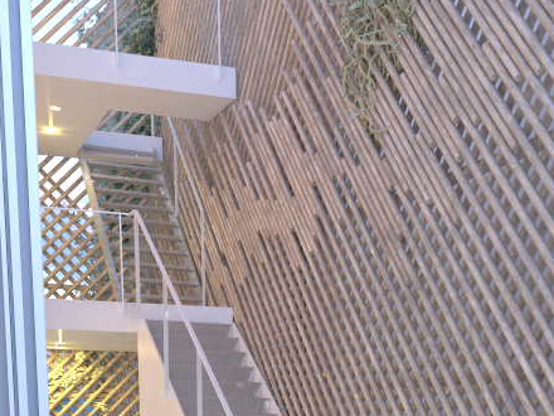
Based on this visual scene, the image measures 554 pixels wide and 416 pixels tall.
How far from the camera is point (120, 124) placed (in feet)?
27.6

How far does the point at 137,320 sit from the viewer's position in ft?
20.1

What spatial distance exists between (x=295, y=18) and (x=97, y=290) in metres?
3.20

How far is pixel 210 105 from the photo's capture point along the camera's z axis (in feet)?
22.3

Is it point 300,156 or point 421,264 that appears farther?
point 300,156

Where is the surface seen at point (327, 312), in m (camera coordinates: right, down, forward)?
(0.24, 0.48, 5.21)

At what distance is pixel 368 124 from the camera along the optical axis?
488 cm

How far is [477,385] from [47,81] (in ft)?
11.6

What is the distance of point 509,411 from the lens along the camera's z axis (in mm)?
3515

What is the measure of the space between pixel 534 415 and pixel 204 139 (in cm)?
409

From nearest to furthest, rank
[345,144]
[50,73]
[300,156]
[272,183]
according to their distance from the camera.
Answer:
[345,144], [300,156], [272,183], [50,73]

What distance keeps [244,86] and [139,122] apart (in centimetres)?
203

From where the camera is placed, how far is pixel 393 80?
4.61m

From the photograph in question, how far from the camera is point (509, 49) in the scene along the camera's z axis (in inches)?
149

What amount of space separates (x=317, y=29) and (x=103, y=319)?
6.44 ft

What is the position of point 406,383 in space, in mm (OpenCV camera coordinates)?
(512, 675, 4252)

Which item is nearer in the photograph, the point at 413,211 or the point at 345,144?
the point at 413,211

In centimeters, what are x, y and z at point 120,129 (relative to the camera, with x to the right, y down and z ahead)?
(-117, -52, 886)

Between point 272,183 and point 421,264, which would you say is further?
point 272,183

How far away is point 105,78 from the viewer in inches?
255

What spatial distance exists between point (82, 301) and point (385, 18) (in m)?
2.51

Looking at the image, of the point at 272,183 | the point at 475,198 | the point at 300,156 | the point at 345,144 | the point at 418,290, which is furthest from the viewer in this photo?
the point at 272,183

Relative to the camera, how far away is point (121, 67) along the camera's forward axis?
21.4 ft
